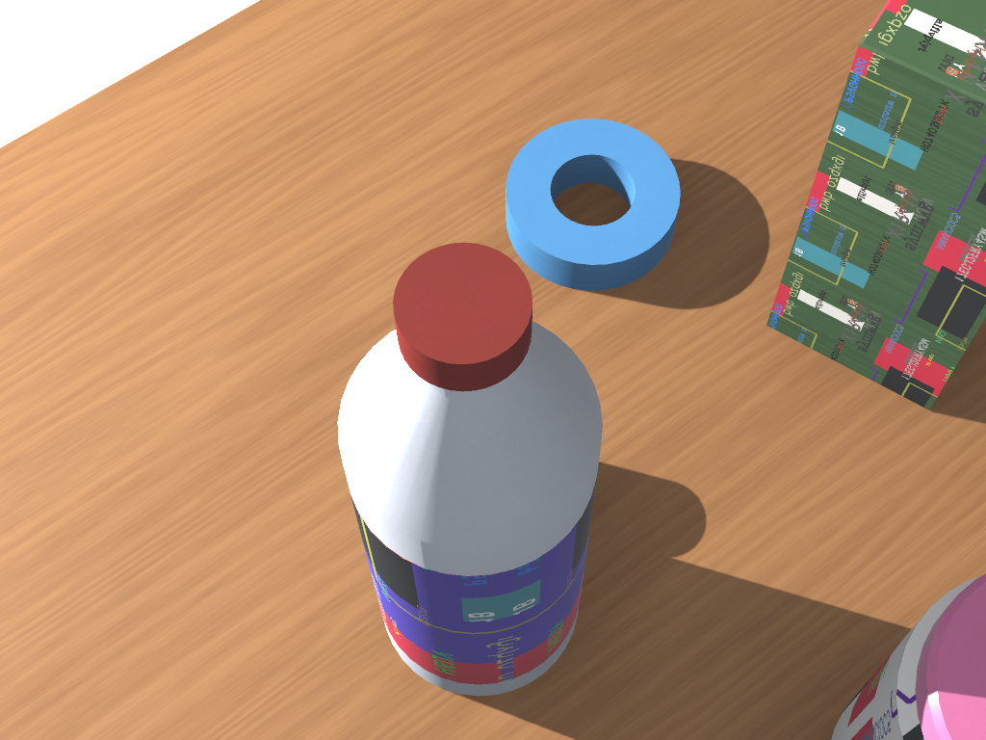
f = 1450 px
* **closer to viewer the bottle at (473, 473) vs pixel (812, 345):** The bottle at (473, 473).
* **closer to viewer pixel (643, 11) vs pixel (633, 611):** Pixel (633, 611).
* **closer to viewer pixel (763, 233) vs pixel (967, 333):** Pixel (967, 333).
* **closer to viewer pixel (702, 150) vs pixel (963, 648):** Pixel (963, 648).
* **3D dist pixel (963, 648) to the bottle at (473, 473):** 5.2 inches.
* **straight-line distance pixel (643, 11) to pixel (812, 345):** 6.7 inches.
